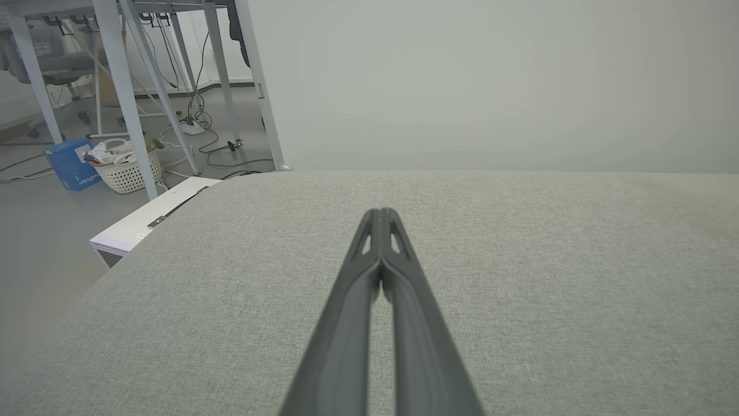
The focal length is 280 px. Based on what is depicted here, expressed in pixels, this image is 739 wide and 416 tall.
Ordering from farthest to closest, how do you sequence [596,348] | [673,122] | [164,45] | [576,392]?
[164,45] > [673,122] > [596,348] > [576,392]

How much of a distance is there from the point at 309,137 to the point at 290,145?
0.064 meters

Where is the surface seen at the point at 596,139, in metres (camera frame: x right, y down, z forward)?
(0.501, -0.130, 0.608)

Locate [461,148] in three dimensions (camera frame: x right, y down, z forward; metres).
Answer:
(0.217, -0.120, 0.669)

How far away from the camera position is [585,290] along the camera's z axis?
24.2 cm

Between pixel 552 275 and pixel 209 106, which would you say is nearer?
pixel 552 275

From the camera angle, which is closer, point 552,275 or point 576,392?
point 576,392

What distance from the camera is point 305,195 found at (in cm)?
41.0

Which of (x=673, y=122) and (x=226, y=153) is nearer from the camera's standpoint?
(x=673, y=122)

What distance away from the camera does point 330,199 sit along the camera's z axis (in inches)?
15.51

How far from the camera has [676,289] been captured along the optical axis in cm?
23.5

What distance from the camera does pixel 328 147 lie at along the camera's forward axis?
2.376 feet

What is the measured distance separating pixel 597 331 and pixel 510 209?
0.531ft

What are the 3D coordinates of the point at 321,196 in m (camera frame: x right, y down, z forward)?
(-0.068, -0.003, 0.402)

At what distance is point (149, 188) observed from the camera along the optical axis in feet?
3.418

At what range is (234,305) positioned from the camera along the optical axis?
25.8cm

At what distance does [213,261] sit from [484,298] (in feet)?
0.921

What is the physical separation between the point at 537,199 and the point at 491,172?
0.099m

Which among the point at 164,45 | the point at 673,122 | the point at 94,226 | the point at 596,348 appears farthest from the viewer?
the point at 164,45

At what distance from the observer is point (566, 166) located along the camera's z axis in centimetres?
65.3

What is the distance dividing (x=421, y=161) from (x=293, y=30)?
0.405 m

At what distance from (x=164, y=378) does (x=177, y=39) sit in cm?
265.2

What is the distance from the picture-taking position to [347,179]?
453mm
